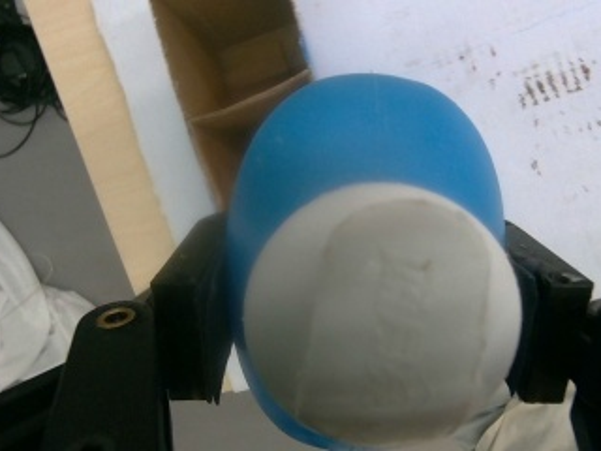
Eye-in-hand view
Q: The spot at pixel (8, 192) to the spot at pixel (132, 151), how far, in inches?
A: Roughly 41.5 inches
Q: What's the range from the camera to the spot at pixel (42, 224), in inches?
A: Roughly 50.5 inches
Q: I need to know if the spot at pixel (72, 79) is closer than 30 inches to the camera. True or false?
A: True
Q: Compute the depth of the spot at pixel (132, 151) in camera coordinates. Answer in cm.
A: Roughly 50.3 centimetres
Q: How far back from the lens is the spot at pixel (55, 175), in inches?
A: Roughly 49.3 inches
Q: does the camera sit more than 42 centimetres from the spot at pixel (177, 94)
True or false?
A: False
